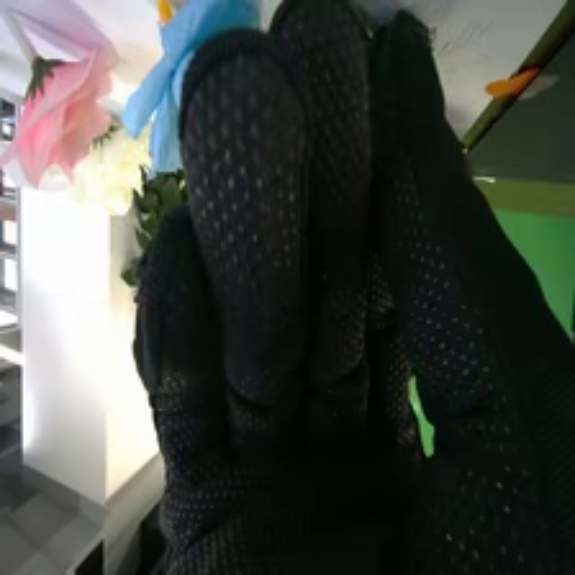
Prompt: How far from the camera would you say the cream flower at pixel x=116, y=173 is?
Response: It's 0.21 m away.

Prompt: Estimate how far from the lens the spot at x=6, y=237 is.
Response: 3.49 m, roughly.

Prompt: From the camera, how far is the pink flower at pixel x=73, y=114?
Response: The camera is 0.12 m from the pink flower at pixel x=73, y=114.

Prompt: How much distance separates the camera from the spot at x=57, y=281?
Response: Approximately 2.76 m.

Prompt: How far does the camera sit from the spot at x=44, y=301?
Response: The camera is 2.81 m from the spot at x=44, y=301.

